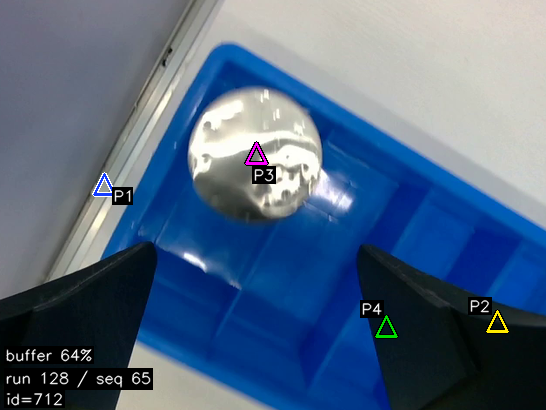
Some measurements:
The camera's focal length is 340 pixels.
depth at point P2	0.063 m
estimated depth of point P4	0.113 m
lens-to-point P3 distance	0.139 m
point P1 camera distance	0.313 m
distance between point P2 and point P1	0.322 m
